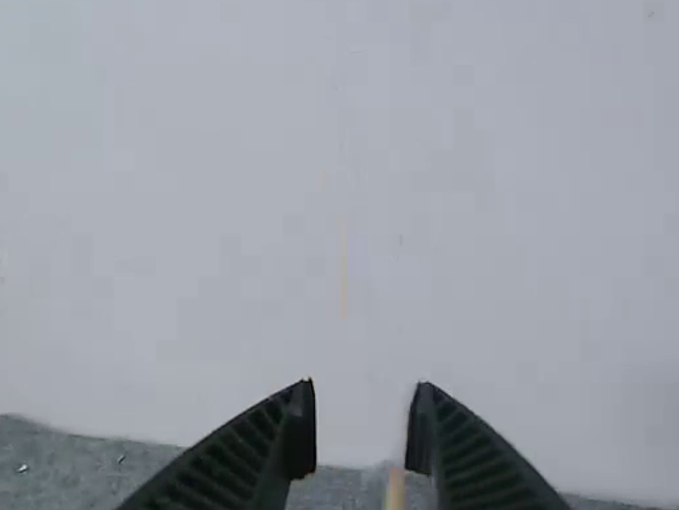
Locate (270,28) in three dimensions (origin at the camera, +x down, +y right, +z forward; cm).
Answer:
(-12.3, -3.7, 33.4)

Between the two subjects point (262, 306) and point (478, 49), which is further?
point (262, 306)

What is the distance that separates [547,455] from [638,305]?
13.8 cm

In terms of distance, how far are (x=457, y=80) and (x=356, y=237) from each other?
0.113 m

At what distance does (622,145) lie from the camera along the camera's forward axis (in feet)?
0.951

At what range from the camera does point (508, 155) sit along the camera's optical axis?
0.313 m

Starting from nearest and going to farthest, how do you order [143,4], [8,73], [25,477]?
[143,4]
[8,73]
[25,477]

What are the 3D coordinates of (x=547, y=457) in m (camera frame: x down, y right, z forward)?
(0.140, 0.144, 0.405)

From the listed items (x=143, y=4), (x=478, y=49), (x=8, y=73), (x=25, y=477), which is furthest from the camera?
(x=25, y=477)

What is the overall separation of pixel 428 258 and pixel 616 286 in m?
0.106

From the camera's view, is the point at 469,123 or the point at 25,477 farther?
the point at 25,477

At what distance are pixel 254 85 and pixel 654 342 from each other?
0.890ft

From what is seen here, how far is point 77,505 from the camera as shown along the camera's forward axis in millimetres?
485

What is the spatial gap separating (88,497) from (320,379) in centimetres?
22.6

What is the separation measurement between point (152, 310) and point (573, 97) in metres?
0.338

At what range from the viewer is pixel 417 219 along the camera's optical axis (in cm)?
34.9

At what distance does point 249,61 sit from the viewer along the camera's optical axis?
34.7 centimetres

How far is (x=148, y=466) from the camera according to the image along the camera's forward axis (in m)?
0.509

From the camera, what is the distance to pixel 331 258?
385 millimetres

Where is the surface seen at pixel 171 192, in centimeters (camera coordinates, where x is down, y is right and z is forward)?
(-4.2, -11.3, 41.0)

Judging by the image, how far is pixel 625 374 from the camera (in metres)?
0.348

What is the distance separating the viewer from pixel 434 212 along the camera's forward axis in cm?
34.3

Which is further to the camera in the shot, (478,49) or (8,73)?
(8,73)
